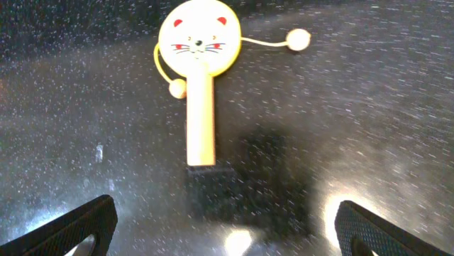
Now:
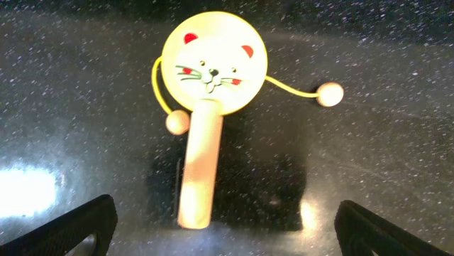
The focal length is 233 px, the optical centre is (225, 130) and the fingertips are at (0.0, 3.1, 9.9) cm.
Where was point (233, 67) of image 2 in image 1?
[213, 36]
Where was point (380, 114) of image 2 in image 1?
[351, 48]
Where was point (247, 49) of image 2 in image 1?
[221, 20]
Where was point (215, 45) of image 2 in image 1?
[196, 23]
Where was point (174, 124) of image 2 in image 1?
[176, 90]
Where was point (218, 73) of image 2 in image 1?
[202, 43]
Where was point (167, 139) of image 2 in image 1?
[174, 106]
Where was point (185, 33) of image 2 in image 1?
[173, 20]
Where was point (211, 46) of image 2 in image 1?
[193, 24]
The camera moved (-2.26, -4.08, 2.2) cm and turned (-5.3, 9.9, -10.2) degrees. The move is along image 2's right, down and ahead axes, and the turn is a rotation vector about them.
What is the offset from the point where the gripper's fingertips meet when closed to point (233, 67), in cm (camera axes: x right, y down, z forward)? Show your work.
Same point in image 1: (213, 36)
Lens distortion: small
With the camera's turn undone = (213, 36) rotated by (5.3, -9.9, 10.2) degrees = (191, 4)
Disparity in y = 4 − 67 = -63 px
Pixels from centre = 4 − 130 = -126 px
Depth = (focal length × move down − pixels from centre × move ahead) ÷ disparity = (233 × (-4.08) − (-126) × 2.2) ÷ (-63) = (-950.64 − (-277.2)) ÷ (-63) = -673.44 ÷ (-63) = 10.7 cm
Right of the camera = (x − centre x) × depth ÷ focal length = (233 − 225) × 10.7 ÷ 233 = 0.4 cm
Down from the camera = (y − centre y) × depth ÷ focal length = (67 − 130) × 10.7 ÷ 233 = -2.9 cm
From the fingertips = (right, down, depth) − fingertips = (0.4, -2.9, 10.7) − (0.0, 3.1, 9.9) = (0.4, -6.0, 0.8) cm
Is that point where the fingertips would close? no
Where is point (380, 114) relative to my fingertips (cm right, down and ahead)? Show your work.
Same point in image 1: (351, 48)
Lens distortion: small
With the camera's turn undone = (351, 48) rotated by (5.3, -9.9, 10.2) degrees = (320, 50)
Disparity in y = 50 − 114 = -64 px
Pixels from centre = 50 − 130 = -80 px
Depth = (focal length × move down − pixels from centre × move ahead) ÷ disparity = (233 × (-4.08) − (-80) × 2.2) ÷ (-64) = (-950.64 − (-176)) ÷ (-64) = -774.64 ÷ (-64) = 12.1 cm
Right of the camera = (x − centre x) × depth ÷ focal length = (380 − 225) × 12.1 ÷ 233 = 8.0 cm
Down from the camera = (y − centre y) × depth ÷ focal length = (114 − 130) × 12.1 ÷ 233 = -0.8 cm
From the fingertips = (right, down, depth) − fingertips = (8.0, -0.8, 12.1) − (0.0, 3.1, 9.9) = (8.0, -3.9, 2.2) cm
Is that point where the fingertips would close? no
